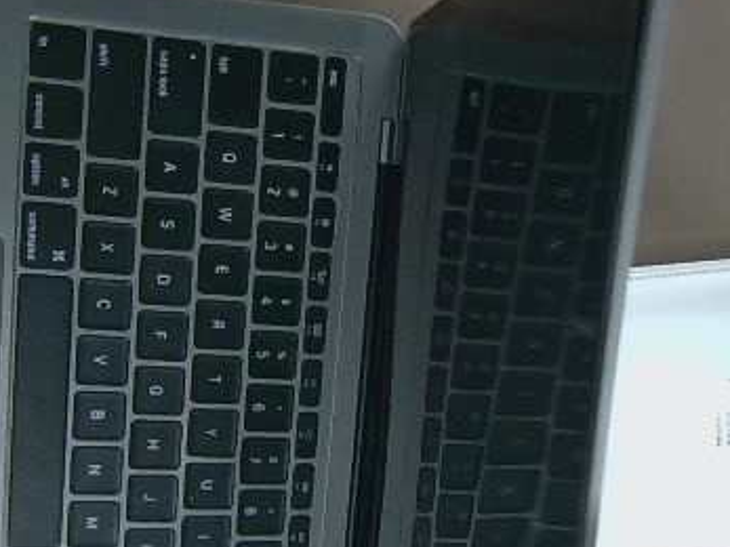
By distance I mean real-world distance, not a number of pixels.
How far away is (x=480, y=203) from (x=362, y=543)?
6.78 inches

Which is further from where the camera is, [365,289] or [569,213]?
[365,289]

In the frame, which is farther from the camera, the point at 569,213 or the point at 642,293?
the point at 642,293

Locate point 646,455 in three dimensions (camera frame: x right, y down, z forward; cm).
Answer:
(11.4, 7.4, 38.8)

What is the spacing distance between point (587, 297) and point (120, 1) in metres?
0.22

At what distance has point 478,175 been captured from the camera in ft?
0.81

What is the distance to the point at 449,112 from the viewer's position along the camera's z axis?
0.934ft

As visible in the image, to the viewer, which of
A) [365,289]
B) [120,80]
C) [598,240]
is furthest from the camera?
[365,289]

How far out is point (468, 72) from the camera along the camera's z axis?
0.27 metres

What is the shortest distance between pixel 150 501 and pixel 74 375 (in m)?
0.05

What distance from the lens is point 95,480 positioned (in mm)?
346

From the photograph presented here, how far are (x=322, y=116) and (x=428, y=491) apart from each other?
139mm

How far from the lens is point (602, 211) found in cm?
16.8

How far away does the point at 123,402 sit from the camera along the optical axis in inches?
13.58

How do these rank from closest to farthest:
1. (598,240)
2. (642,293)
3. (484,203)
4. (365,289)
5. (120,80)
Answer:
(598,240), (484,203), (120,80), (365,289), (642,293)

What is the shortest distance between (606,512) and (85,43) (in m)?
0.26

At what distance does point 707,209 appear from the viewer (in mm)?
386

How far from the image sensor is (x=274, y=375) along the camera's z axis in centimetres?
35.4

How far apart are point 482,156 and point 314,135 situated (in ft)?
0.38

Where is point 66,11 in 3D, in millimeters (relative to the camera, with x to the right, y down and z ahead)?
(-96, -85, 329)

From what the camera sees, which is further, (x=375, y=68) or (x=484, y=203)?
(x=375, y=68)

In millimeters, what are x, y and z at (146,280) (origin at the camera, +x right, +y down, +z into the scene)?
(-74, 3, 342)

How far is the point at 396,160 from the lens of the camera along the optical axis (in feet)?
1.15
